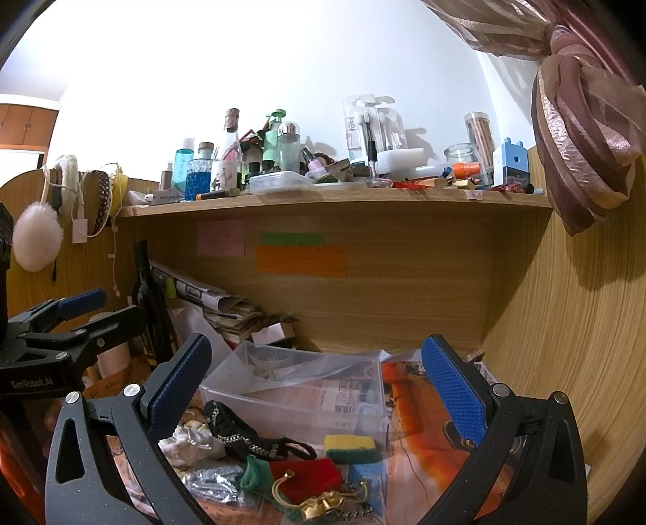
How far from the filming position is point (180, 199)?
1.368 ft

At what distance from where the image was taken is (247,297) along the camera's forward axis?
586 millimetres

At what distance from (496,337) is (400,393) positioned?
21.9 centimetres

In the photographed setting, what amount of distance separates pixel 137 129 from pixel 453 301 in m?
1.152

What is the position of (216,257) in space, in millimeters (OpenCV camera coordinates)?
(-255, -27, 593)

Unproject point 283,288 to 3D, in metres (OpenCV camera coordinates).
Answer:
(-0.077, 0.047, 0.559)

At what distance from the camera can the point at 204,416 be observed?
12.80 inches

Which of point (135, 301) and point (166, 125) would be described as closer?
point (135, 301)

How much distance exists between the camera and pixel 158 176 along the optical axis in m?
0.636

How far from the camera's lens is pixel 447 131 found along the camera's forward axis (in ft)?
1.428

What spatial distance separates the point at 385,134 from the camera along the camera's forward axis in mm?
422

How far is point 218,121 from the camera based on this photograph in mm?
565

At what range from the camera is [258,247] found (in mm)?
561

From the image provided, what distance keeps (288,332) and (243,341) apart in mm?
110

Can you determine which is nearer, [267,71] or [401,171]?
[401,171]

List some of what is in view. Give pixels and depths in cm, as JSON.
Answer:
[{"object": "yellow sponge", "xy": [350, 447], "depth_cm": 24.7}]

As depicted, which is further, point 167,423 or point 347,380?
point 347,380

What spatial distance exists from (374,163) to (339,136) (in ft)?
0.885
